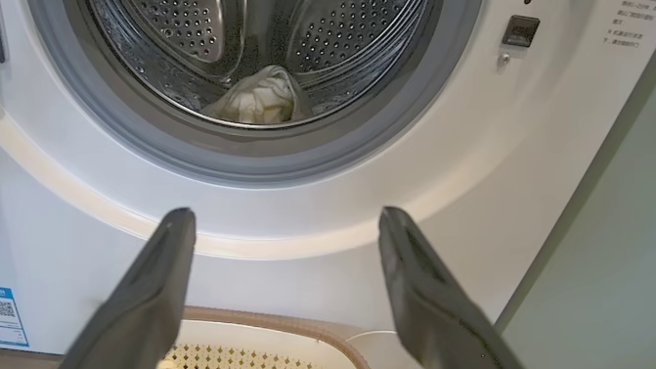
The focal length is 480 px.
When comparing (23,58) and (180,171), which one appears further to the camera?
(180,171)

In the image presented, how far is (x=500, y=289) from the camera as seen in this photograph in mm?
512

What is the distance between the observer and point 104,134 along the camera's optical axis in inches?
15.68

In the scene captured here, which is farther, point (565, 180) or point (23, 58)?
point (565, 180)

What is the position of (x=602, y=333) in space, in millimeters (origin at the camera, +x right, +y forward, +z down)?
(309, 569, 167)

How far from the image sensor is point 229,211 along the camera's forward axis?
45.7 centimetres

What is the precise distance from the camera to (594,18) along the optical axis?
0.335 m

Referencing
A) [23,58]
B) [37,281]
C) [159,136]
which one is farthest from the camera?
[37,281]

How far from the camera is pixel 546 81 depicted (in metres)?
0.373

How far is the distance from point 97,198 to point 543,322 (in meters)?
0.484

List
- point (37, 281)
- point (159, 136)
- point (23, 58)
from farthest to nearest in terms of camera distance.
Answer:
point (37, 281), point (159, 136), point (23, 58)

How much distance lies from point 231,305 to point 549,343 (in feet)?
1.193

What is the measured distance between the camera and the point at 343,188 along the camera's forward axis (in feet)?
1.462

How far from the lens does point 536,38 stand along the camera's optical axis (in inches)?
14.20

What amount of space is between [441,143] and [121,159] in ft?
0.920

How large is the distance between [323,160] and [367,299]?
17.2 cm

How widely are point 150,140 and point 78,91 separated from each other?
0.071 metres

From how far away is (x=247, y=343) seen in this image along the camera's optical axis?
0.531m

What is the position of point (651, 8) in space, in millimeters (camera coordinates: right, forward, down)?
(223, 333, -121)

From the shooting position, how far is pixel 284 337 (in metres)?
0.525

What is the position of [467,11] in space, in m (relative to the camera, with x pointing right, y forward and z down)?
(0.101, 0.344, -0.124)

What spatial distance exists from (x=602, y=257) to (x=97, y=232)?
0.489 m
